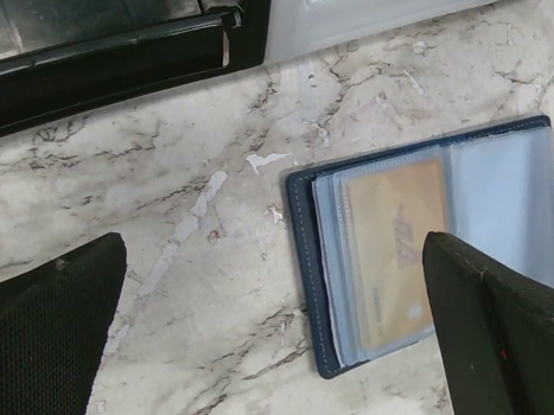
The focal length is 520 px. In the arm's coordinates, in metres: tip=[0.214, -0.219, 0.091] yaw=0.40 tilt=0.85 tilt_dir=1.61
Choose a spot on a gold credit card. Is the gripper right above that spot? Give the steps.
Gold credit card: pixel (396, 196)
Going straight down, the gripper lands at: (210, 205)
Error right in the image ≈ 0.087 m
Error up in the image ≈ 0.001 m
Image right, in the arm's axes = (cos(yaw), sin(yaw)) = (cos(0.40), sin(0.40)) = (0.921, 0.389)
Image up, in the arm's axes = (-sin(yaw), cos(yaw)) = (-0.389, 0.921)
Move = error right * image right + error up * image up = 0.087 * (0.921, 0.389) + 0.001 * (-0.389, 0.921) = (0.080, 0.035) m
Goal = tip + move = (0.214, -0.219) + (0.080, 0.035) = (0.294, -0.184) m
Length of the move = sqrt(0.080^2 + 0.035^2) = 0.087 m
Lined up (within 0.02 m)? 0.087 >= 0.02, so no
